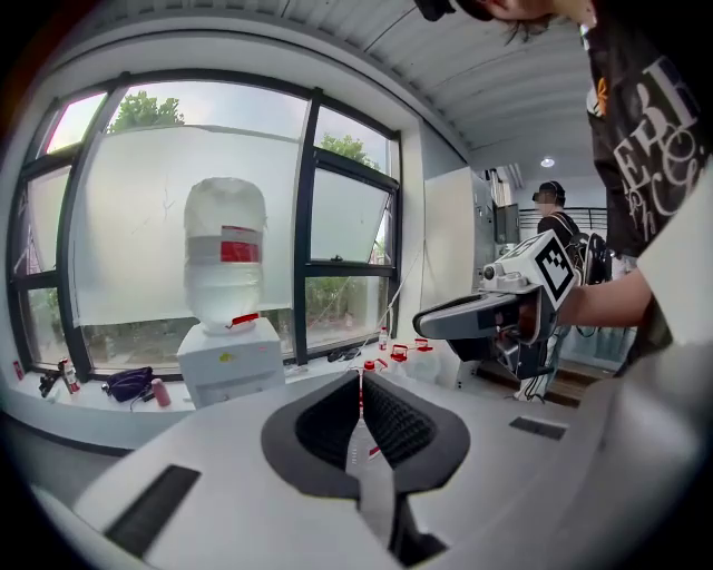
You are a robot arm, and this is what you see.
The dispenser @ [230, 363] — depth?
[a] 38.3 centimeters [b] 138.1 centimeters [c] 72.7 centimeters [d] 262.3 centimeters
[a] 38.3 centimeters
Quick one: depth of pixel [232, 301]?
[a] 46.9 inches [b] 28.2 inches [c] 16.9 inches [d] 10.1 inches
[c] 16.9 inches
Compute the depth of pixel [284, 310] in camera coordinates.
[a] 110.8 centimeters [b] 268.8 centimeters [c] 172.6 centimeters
[a] 110.8 centimeters
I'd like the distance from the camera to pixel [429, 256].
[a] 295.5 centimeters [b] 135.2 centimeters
[b] 135.2 centimeters
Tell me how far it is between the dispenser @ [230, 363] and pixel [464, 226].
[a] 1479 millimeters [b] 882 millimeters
[a] 1479 millimeters
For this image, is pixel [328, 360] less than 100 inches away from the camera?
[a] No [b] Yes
[b] Yes
